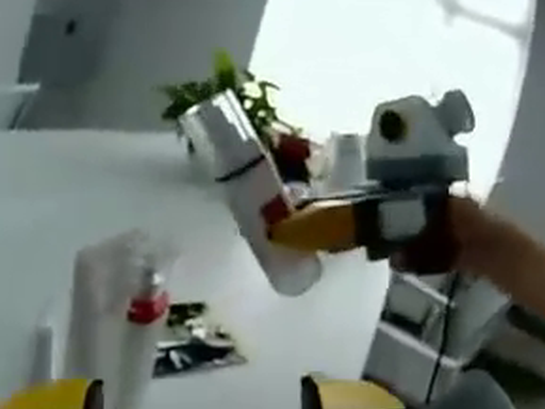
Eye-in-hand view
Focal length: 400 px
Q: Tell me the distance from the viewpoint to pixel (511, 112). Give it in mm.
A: around 2088 mm
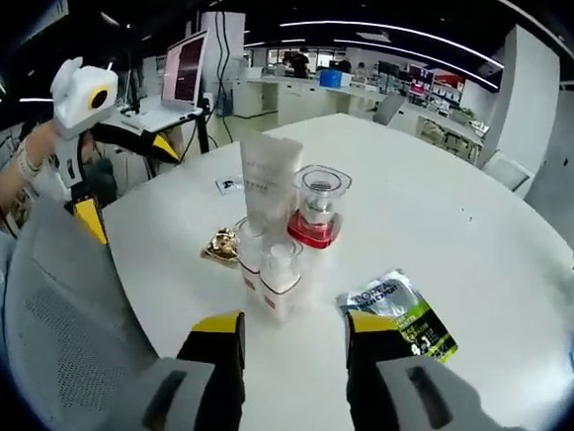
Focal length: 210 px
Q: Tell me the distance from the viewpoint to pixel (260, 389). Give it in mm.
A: around 154 mm
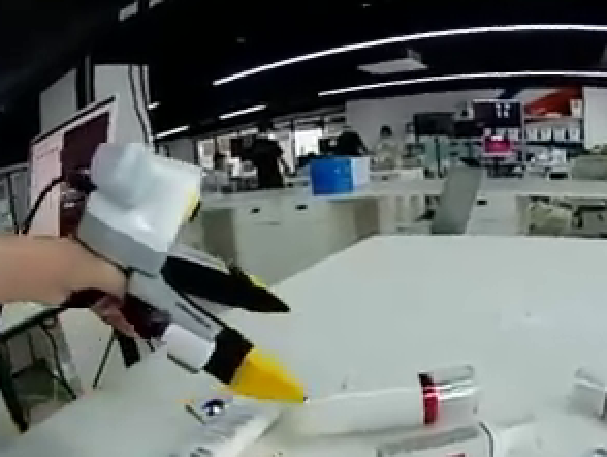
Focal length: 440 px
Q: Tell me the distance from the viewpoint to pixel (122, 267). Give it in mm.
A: around 261 mm
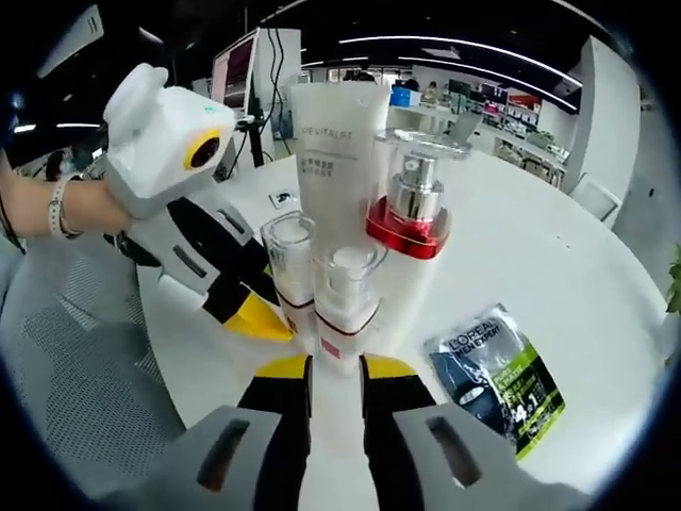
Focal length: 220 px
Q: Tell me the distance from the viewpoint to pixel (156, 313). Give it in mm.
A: around 193 mm
